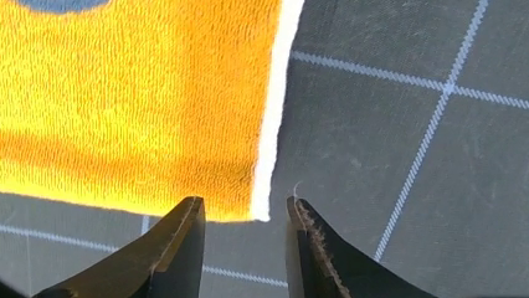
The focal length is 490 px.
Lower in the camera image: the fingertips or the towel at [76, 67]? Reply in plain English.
In the camera image, the fingertips appear lower than the towel at [76, 67].
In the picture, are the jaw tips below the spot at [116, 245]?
No.
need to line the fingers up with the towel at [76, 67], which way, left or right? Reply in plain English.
I'm going with left.
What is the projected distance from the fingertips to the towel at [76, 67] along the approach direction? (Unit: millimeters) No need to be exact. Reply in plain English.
48 millimetres in the pointing direction.
